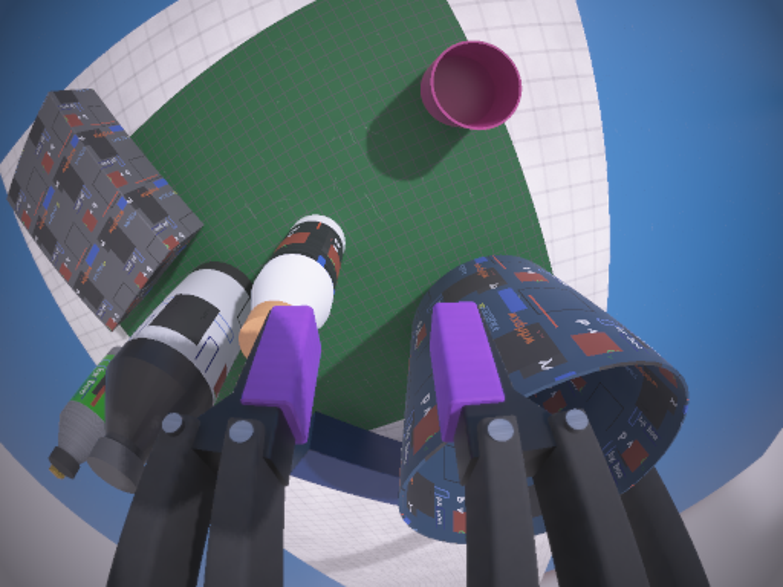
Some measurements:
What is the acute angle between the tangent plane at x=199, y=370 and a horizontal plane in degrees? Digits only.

90

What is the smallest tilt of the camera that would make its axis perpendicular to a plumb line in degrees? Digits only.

61

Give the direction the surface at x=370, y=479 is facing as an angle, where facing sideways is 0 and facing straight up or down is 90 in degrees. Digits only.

89

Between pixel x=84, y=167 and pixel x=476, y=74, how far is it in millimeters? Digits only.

266

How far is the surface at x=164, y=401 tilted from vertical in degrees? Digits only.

31

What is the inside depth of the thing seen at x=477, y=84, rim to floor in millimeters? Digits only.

42

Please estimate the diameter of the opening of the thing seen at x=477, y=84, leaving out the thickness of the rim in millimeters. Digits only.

48

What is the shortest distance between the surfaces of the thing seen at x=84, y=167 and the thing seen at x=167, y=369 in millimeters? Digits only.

18

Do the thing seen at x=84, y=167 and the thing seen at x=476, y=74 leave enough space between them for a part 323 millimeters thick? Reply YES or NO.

NO

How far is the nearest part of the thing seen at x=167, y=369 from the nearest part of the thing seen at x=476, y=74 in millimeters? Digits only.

181

